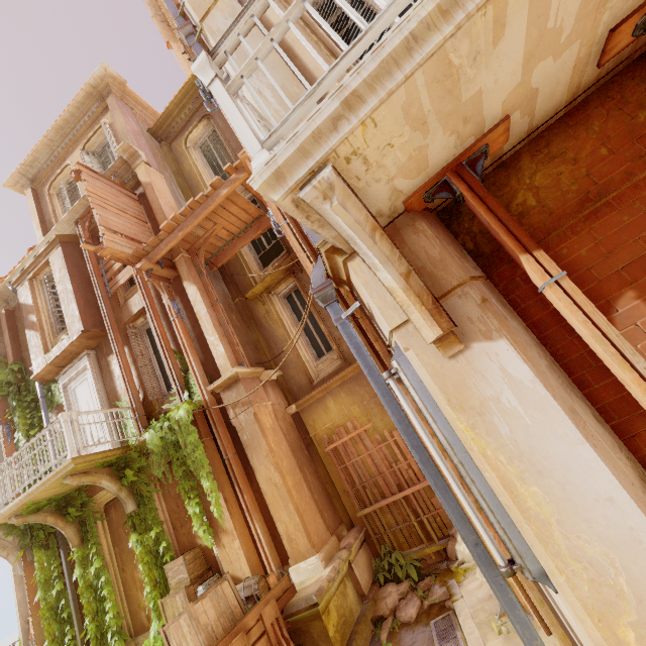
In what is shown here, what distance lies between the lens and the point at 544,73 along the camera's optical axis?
76.6 inches

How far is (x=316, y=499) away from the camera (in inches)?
299

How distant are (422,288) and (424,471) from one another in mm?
1452

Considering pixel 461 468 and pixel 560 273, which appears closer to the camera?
pixel 560 273

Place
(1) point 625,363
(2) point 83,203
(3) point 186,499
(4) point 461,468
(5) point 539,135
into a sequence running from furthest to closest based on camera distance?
(2) point 83,203, (3) point 186,499, (5) point 539,135, (4) point 461,468, (1) point 625,363

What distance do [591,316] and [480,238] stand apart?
1.04 m

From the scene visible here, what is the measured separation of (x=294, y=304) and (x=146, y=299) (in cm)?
425

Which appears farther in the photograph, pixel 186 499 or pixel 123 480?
pixel 123 480

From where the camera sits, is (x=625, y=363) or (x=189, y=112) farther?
(x=189, y=112)

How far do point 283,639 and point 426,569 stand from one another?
11.5ft

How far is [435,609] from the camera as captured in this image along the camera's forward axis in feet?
18.9

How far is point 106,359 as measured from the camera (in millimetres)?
10117

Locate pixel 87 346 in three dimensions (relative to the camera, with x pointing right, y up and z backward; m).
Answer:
(-7.48, -0.75, -10.25)

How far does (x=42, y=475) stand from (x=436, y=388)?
476 inches

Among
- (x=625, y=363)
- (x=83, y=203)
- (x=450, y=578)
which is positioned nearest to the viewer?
(x=625, y=363)

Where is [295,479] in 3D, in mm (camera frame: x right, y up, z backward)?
(-612, -3460, -7121)

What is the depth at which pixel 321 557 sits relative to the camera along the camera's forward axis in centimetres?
631

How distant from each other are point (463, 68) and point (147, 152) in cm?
1253

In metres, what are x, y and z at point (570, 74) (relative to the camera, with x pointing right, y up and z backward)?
(1.59, 1.60, -2.08)

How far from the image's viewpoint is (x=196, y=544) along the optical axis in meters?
7.83

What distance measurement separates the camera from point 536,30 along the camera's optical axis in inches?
64.6

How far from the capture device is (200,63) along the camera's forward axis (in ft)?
6.92

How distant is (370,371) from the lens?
2.84 meters
